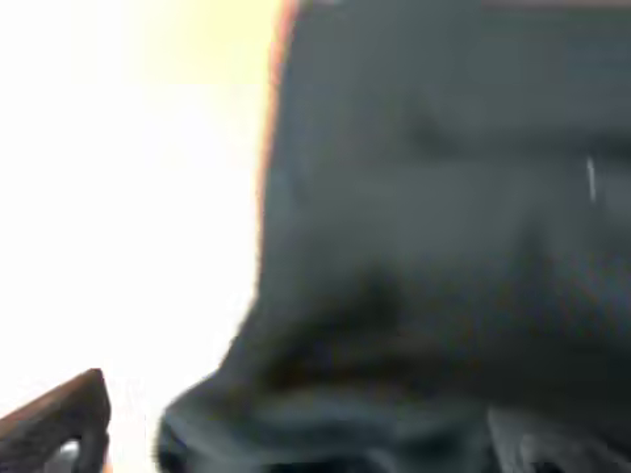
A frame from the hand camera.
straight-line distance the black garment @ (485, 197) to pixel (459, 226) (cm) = 1.3
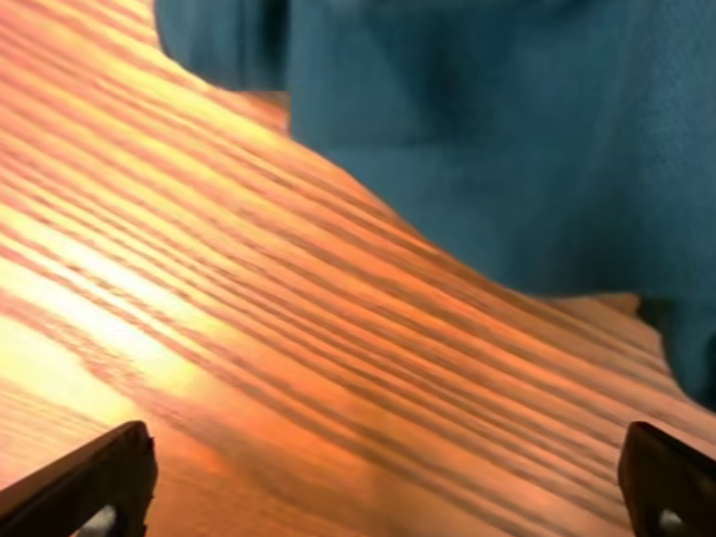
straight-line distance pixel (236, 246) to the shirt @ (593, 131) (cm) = 12.1
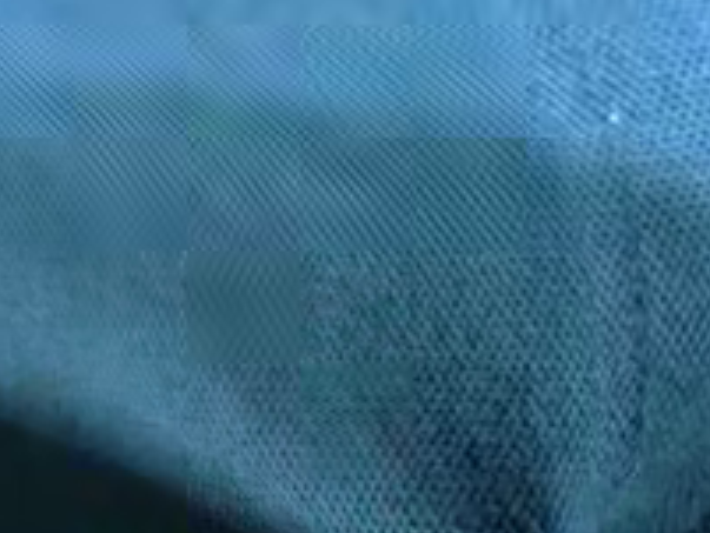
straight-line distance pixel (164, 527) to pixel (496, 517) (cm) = 5.1
